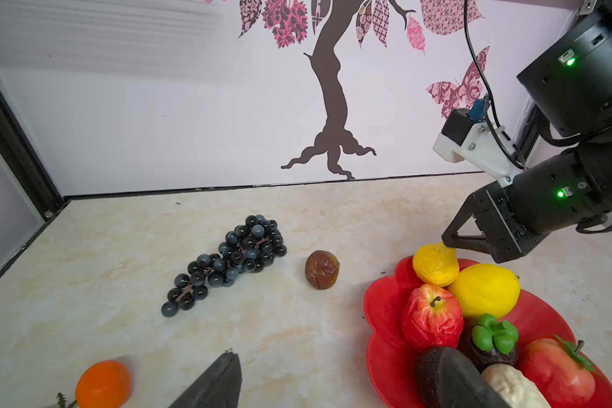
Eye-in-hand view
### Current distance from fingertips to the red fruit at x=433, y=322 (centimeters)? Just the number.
21.7

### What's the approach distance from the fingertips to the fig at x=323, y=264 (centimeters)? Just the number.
23.2

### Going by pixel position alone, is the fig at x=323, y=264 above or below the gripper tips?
above

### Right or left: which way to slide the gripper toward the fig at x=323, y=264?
left

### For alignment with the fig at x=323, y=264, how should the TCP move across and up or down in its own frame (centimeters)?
left: 1.7, then down: 12.4

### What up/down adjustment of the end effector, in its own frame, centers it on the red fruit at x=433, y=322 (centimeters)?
down: 12.9

